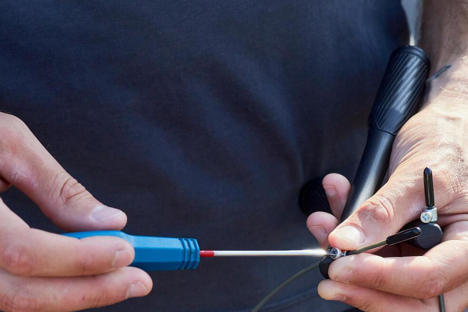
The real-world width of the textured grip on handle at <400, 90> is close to 2.7 centimeters.
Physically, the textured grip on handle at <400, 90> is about 5.6 centimeters in length.
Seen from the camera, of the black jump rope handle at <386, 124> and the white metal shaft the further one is the black jump rope handle.
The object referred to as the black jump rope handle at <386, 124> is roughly 15.2 centimeters long.
